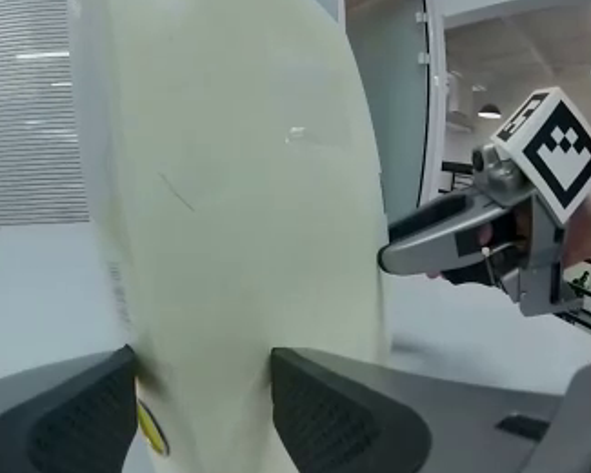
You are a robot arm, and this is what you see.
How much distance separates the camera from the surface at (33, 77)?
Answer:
Approximately 683 mm.
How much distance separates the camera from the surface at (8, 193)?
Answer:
Approximately 753 mm.
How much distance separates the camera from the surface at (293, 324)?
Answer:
Approximately 123 mm.
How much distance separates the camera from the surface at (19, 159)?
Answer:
Approximately 745 mm.
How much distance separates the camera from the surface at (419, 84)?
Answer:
Approximately 1952 mm.
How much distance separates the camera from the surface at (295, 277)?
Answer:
Approximately 124 mm.
